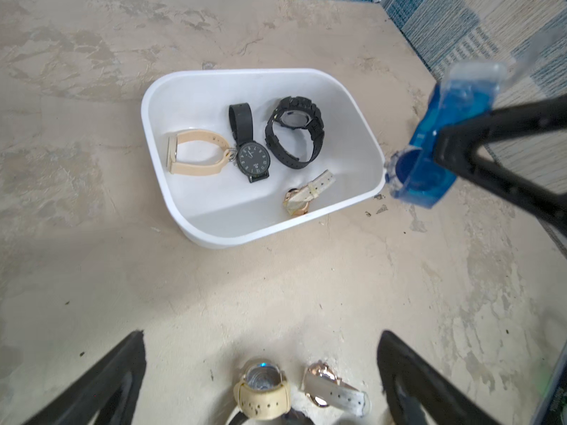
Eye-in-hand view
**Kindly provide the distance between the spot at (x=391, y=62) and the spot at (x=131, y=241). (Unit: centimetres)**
About 56.9 cm, straight-line.

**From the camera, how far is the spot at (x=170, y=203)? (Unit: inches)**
I'd say 6.6 in.

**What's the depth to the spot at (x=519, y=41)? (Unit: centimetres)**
Close to 47.4 cm.

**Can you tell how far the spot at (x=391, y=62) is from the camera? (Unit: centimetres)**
I'd estimate 51.0 cm.

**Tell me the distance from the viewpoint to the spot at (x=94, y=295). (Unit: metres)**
The camera is 0.183 m from the spot at (x=94, y=295).

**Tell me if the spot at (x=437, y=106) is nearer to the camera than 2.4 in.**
no

